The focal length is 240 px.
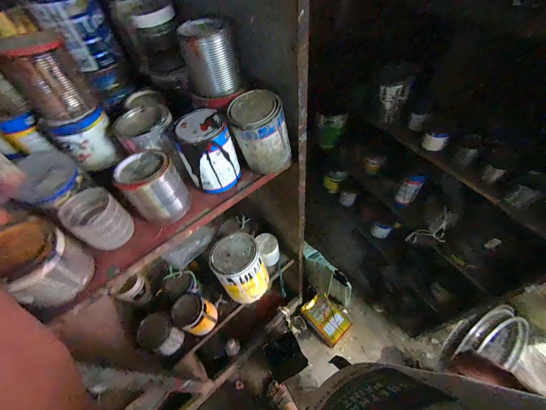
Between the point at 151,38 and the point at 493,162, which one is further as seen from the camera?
the point at 493,162

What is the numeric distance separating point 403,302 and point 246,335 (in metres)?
0.925

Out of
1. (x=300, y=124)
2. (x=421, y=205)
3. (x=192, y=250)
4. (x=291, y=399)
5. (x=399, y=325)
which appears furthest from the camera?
(x=399, y=325)

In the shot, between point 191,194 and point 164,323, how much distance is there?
621 millimetres

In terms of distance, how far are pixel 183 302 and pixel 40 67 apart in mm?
649

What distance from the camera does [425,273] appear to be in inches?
51.14

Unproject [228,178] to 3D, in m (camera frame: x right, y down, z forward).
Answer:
(-0.092, -0.056, 0.498)

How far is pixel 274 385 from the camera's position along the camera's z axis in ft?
4.060

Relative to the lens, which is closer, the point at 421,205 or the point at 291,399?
the point at 421,205

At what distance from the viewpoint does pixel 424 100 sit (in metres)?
0.710

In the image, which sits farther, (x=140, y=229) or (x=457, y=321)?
(x=457, y=321)

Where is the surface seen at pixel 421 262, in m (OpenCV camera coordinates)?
(0.802, 0.312, 1.301)

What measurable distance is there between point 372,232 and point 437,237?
45.8 cm

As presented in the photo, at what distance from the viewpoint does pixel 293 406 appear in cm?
118.3

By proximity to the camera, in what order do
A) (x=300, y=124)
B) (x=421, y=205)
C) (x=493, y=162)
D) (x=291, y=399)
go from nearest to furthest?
(x=300, y=124), (x=493, y=162), (x=421, y=205), (x=291, y=399)

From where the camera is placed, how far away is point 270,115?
1.388ft

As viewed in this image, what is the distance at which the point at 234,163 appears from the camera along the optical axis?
0.499 meters

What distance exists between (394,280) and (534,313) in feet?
1.837

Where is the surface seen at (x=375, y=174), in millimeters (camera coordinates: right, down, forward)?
(495, -145, 1165)

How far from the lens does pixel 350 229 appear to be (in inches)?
60.77

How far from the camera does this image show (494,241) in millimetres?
740

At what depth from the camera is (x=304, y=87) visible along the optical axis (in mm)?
415

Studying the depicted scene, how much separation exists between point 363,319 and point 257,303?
622 millimetres
